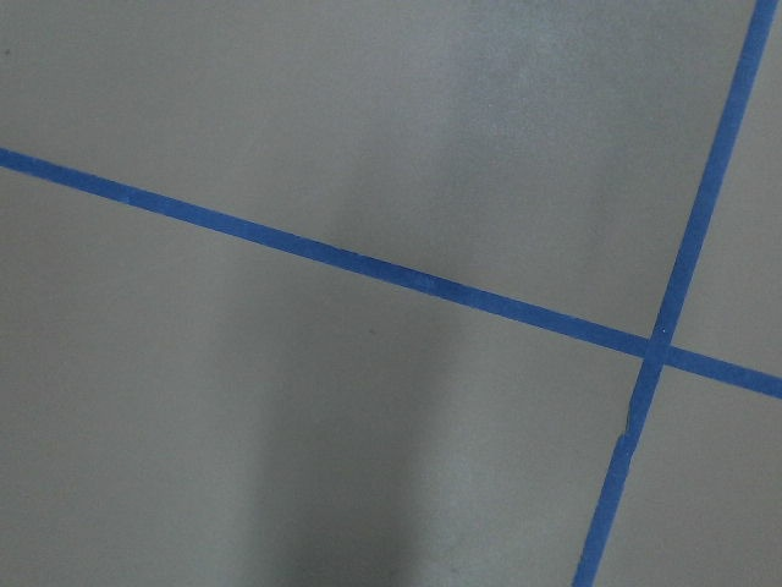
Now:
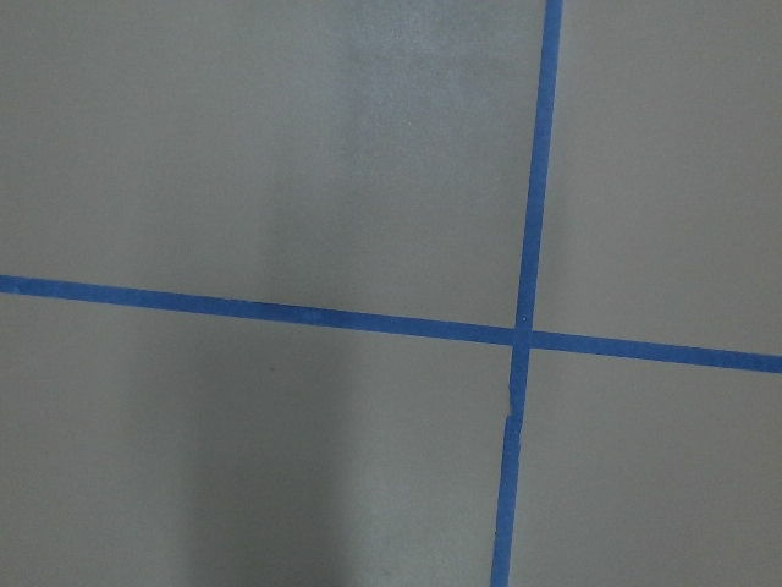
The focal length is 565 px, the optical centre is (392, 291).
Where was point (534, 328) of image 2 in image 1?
[673, 343]
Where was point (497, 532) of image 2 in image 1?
[583, 556]
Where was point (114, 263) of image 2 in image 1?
[227, 189]
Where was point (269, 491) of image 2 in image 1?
[346, 457]
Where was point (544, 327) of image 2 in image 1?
[685, 344]
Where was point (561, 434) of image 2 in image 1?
[679, 467]
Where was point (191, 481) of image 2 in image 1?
[269, 430]
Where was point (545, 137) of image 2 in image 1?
[734, 125]
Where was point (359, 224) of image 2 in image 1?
[495, 190]
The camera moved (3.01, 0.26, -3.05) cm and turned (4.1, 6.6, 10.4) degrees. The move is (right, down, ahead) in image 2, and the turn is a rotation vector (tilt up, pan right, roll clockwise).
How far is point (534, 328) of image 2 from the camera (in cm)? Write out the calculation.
Same point in image 1: (673, 343)
Lens distortion: small
Without the rotation = (673, 343) rotated by (-4.1, -6.6, -10.4) degrees = (606, 337)
Shift in x = 606 − 534 = 72 px
Pixels from centre = 606 − 392 = 214 px
Depth = (focal length × move right − pixels from centre × move ahead) / shift = (565 × 3.01 − 214 × (-3.05)) / 72 = (1700.65 − (-652.7)) / 72 = 2353.35 / 72 = 32.7 cm
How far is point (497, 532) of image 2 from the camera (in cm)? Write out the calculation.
Same point in image 1: (583, 556)
Lens distortion: small
Without the rotation = (583, 556) rotated by (-4.1, -6.6, -10.4) degrees = (566, 562)
Shift in x = 566 − 497 = 69 px
Pixels from centre = 566 − 392 = 174 px
Depth = (focal length × move right − pixels from centre × move ahead) / shift = (565 × 3.01 − 174 × (-3.05)) / 69 = (1700.65 − (-530.7)) / 69 = 2231.35 / 69 = 32.3 cm
